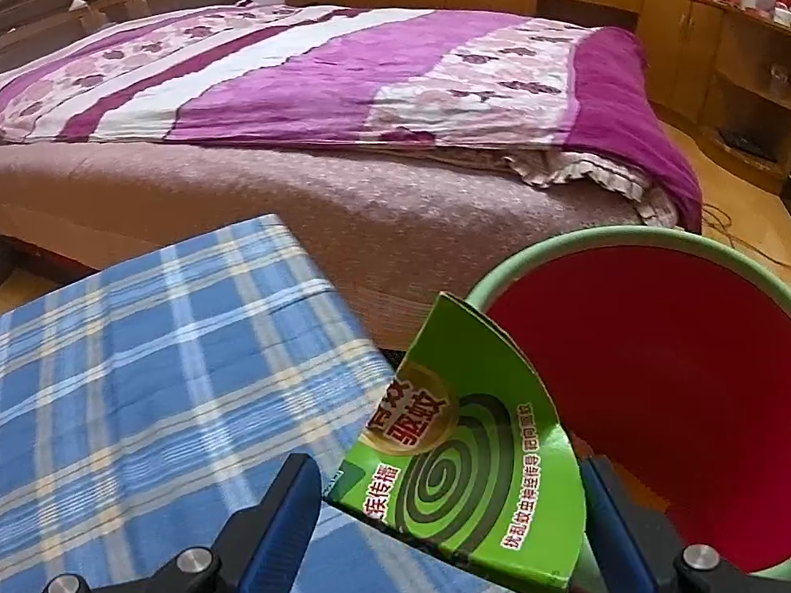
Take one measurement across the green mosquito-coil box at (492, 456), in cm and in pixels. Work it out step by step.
Real size ≈ 5.0 cm
Edges: (439, 558), (536, 373)
Size in the image = √((536 − 439)² + (558 − 373)²) = 209 px
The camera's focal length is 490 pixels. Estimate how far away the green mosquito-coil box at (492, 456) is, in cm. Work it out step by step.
Distance from the camera = focal length × real size ÷ size in the image = 490 × 5.0 ÷ 209 = 11.7 cm
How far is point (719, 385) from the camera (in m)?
0.337
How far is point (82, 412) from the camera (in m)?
0.216
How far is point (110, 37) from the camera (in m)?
1.306
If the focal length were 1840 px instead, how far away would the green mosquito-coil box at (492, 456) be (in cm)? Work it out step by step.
Distance from the camera = focal length × real size ÷ size in the image = 1840 × 5.0 ÷ 209 = 44.0 cm
